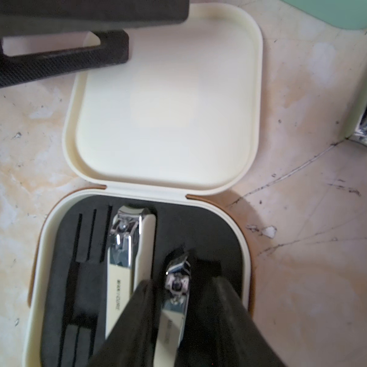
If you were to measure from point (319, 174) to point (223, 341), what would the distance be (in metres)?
0.091

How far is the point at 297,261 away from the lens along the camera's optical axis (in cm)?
11.0

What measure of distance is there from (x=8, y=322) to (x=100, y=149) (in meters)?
0.113

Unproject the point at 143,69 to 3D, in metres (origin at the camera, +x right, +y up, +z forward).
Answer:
(-0.025, 0.066, 0.127)

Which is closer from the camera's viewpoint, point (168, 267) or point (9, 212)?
point (168, 267)

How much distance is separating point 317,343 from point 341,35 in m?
0.157

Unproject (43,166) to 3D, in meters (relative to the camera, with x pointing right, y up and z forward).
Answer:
(-0.090, 0.010, 0.130)

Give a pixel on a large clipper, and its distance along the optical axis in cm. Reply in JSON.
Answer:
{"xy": [129, 251], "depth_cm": 10.0}

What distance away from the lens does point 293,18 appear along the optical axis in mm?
124

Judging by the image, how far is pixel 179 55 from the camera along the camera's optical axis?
0.126 meters

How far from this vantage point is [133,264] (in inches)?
3.92

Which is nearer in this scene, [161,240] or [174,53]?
[161,240]

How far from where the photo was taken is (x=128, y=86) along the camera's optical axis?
0.127m

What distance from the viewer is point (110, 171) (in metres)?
0.121

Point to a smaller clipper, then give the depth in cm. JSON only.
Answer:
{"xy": [177, 286], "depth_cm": 9.9}

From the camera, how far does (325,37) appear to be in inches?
4.76

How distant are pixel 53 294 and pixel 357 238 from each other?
0.161m

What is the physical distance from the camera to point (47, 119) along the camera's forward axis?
133mm
